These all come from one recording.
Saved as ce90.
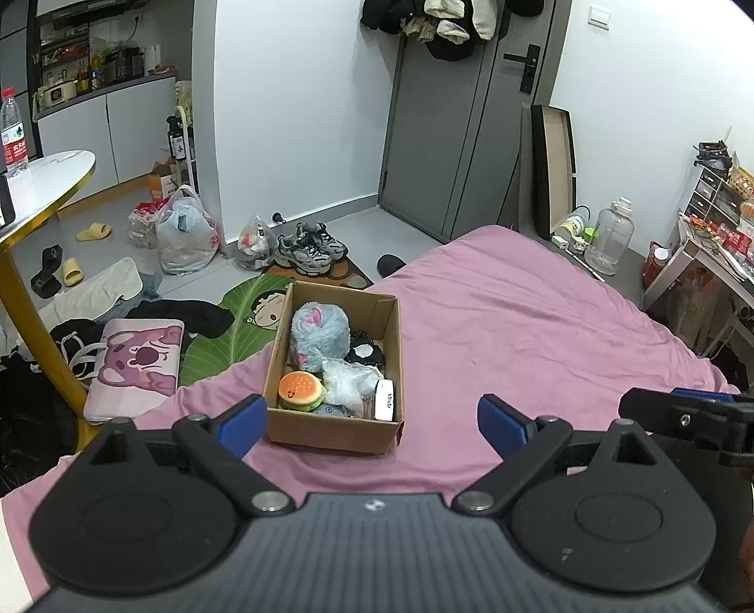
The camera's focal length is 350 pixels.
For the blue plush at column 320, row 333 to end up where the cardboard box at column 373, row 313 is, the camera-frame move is 6.7 cm right, 2.5 cm up and 5.3 cm forward.
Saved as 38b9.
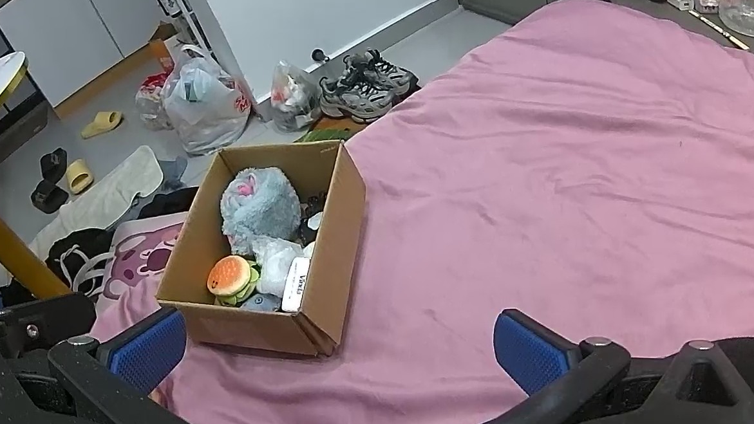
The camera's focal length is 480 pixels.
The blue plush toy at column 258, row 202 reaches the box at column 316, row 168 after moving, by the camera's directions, 5.7 cm right, 3.7 cm up and 2.4 cm forward.
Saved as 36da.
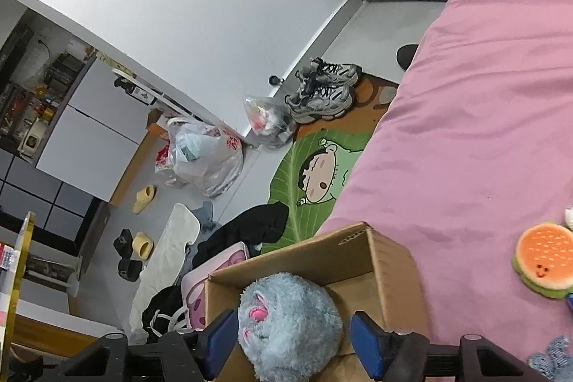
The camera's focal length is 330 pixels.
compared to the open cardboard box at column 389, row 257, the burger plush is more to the right in this shot.
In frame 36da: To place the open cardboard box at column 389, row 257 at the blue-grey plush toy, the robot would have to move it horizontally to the left in the image.
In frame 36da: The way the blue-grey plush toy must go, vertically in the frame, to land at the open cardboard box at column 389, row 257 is up.
